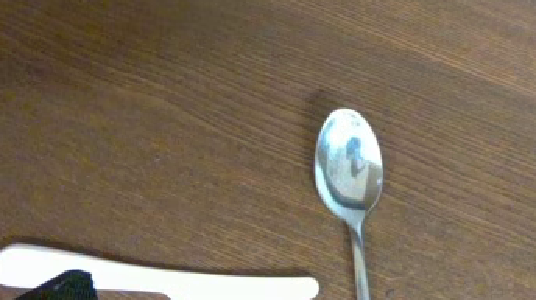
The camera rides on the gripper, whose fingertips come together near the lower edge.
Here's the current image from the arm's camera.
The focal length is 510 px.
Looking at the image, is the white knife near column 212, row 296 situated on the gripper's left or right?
Left.
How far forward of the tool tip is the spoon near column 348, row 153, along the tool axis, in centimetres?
18.6 centimetres.
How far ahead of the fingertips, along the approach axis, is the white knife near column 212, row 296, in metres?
0.134 metres.
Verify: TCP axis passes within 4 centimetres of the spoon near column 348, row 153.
No.
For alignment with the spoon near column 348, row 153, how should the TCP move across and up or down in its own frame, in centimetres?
Right: 0.4 centimetres / down: 7.6 centimetres.
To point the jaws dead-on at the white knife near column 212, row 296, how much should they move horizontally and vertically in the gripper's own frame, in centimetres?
Left: 7.0 centimetres / down: 13.7 centimetres.
